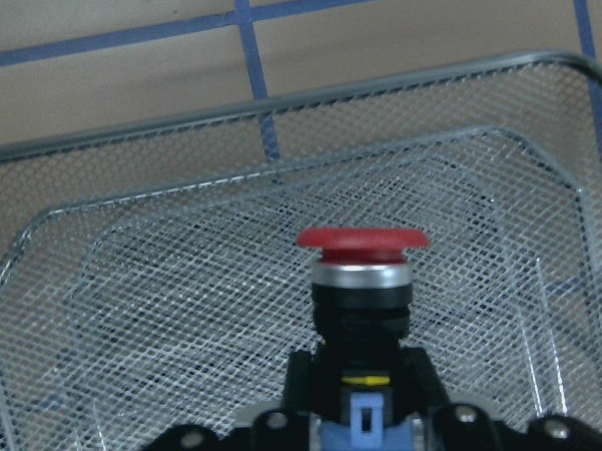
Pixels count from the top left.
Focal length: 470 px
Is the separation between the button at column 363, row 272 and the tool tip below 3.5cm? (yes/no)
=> no
